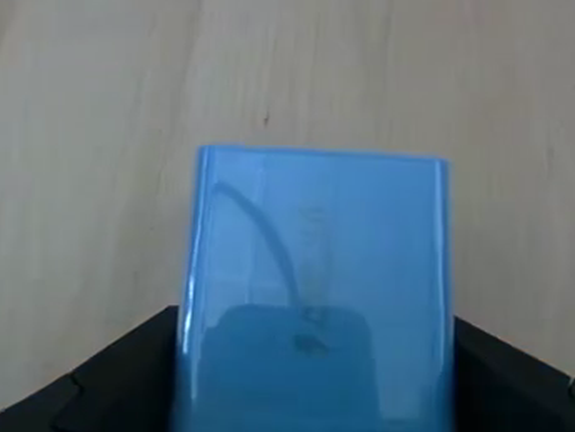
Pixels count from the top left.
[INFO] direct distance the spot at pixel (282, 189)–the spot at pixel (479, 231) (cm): 5
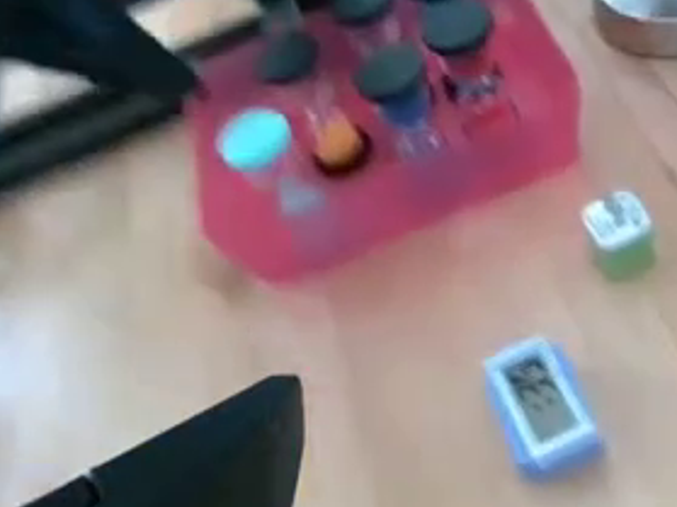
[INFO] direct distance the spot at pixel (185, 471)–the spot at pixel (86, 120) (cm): 70
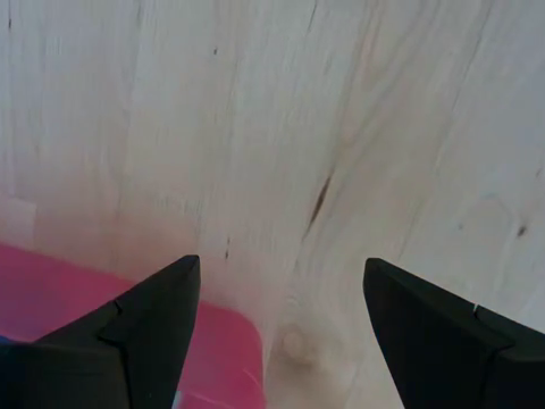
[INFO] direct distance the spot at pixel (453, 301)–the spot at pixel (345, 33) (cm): 12
